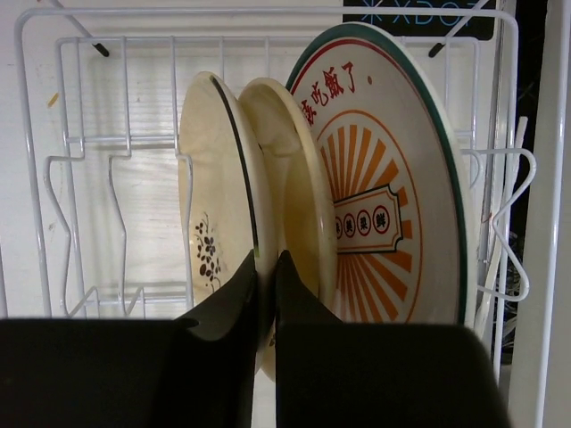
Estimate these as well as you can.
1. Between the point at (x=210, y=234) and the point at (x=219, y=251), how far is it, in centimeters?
1.4 centimeters
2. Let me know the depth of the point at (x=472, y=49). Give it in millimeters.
253 millimeters
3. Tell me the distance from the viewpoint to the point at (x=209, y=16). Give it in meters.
0.241 meters
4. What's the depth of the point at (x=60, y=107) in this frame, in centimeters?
24.4 centimeters
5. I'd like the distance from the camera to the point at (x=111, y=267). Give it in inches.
10.3 inches
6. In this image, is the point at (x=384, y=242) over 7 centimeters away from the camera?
yes
